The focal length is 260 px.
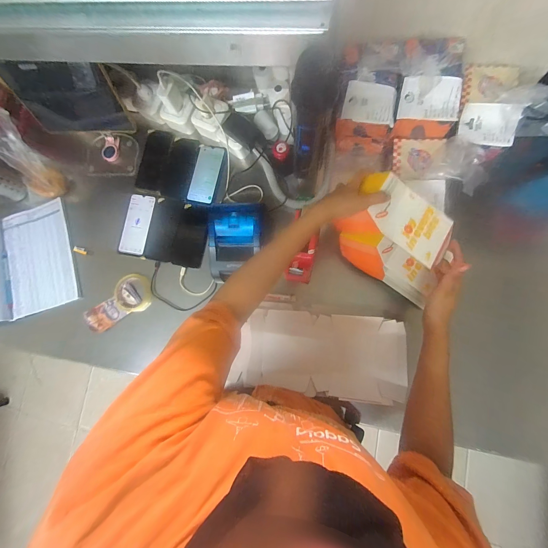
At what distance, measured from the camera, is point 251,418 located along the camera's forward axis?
278 mm

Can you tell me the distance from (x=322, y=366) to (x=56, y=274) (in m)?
0.74

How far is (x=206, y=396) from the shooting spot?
0.28m

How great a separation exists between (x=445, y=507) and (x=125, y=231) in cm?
79.9

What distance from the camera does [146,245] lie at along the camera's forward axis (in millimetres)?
679

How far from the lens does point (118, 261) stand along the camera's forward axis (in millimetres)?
779

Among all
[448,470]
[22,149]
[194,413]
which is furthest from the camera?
[22,149]

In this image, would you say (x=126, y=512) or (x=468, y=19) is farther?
(x=468, y=19)

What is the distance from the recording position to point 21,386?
4.669 feet

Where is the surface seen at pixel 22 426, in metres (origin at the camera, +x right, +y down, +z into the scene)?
(-1.389, 0.843, 1.424)

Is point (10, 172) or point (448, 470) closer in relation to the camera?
point (448, 470)

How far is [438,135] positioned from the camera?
0.55 meters

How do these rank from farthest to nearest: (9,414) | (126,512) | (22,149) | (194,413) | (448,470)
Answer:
(9,414), (22,149), (448,470), (194,413), (126,512)

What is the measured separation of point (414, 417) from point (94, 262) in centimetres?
84.1

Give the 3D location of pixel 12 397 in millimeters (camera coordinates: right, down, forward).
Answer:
(-1448, 681, 1428)

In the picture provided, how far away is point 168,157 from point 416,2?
63.7 centimetres

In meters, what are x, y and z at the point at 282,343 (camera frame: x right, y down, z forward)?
(0.020, 0.157, 0.581)

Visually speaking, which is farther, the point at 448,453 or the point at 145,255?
the point at 145,255

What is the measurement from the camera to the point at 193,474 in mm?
207

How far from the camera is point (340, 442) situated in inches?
12.05

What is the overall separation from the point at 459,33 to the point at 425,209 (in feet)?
1.22

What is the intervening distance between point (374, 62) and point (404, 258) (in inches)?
16.05

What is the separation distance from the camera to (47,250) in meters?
0.70
